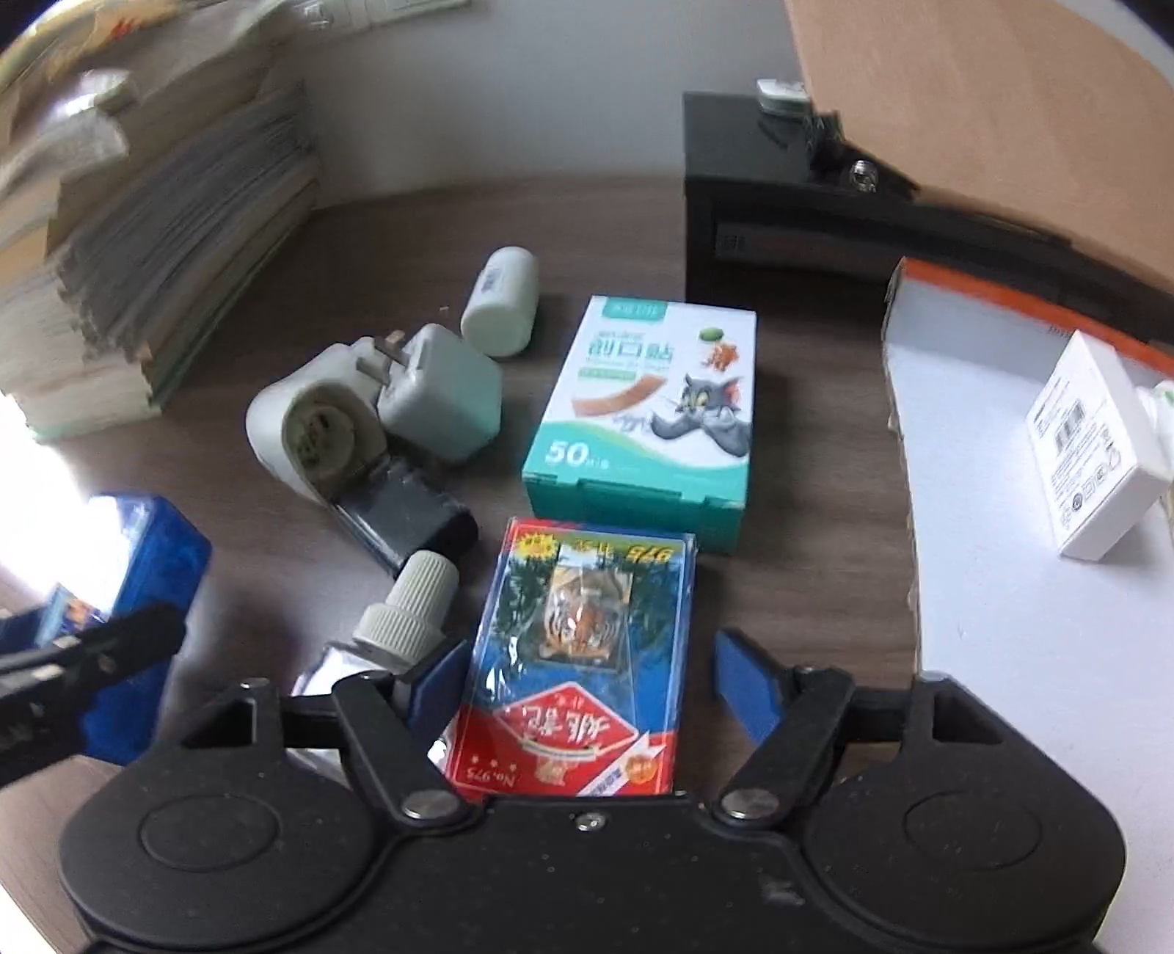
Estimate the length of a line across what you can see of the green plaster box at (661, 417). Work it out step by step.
Physical size: about 7.0 cm
Endpoints: (550, 395), (752, 435)
Apparent size = sqrt((752 - 550)^2 + (435 - 395)^2) = 206 px
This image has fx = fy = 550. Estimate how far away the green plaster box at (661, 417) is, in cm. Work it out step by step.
Distance = focal length * physical size / apparent size = 550 * 7.0 / 206 = 18.7 cm
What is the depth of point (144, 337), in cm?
23.7
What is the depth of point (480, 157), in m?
0.391
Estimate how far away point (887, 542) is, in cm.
17.9
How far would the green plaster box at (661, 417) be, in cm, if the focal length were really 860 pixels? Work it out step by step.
Distance = focal length * physical size / apparent size = 860 * 7.0 / 206 = 29.2 cm
